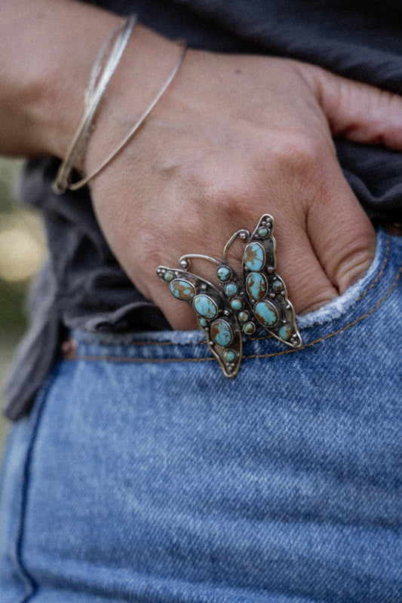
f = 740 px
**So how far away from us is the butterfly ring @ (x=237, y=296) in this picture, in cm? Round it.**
24 cm.

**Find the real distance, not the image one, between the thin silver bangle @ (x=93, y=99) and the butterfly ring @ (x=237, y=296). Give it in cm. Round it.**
8 cm.

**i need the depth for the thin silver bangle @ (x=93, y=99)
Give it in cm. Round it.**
25 cm.

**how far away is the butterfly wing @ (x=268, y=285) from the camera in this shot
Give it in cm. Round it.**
23 cm.

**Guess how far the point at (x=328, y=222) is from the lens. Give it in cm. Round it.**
24 cm.

